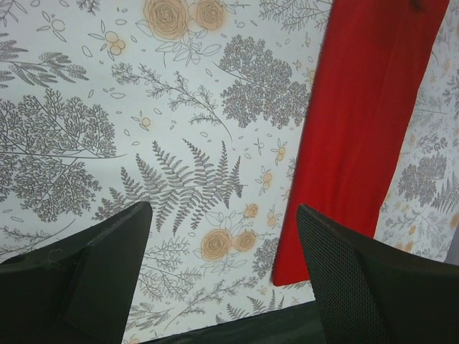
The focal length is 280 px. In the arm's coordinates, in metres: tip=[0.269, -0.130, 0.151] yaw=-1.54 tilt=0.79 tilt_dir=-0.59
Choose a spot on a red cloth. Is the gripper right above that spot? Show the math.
Red cloth: at (376, 49)
Spot straight below the gripper: (150, 161)
Gap right in the image ≈ 0.293 m
Gap up in the image ≈ 0.119 m
Image right, in the arm's axes = (cos(yaw), sin(yaw)) = (cos(-1.54), sin(-1.54)) = (0.031, -1.000)
Image up, in the arm's axes = (-sin(yaw), cos(yaw)) = (1.000, 0.031)
Move = gap right · image right + gap up · image up = 0.293 · (0.031, -1.000) + 0.119 · (1.000, 0.031) = (0.128, -0.289) m
Target = tip + move = (0.269, -0.130) + (0.128, -0.289) = (0.397, -0.419) m
Length of the move = √(0.128² + (-0.289)²) = 0.316 m
Lined up (within 0.02 m)? 0.316 ≥ 0.02, so no
